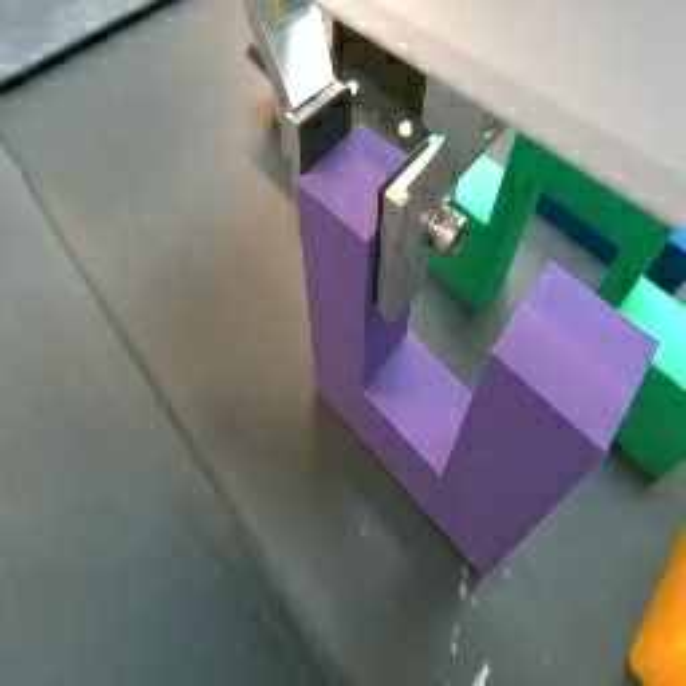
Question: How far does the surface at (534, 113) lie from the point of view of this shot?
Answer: 68 millimeters.

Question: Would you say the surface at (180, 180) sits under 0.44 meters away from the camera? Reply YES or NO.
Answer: YES.

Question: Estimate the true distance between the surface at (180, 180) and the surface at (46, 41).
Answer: 168 millimeters.

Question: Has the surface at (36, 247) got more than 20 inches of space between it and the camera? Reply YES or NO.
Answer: NO.

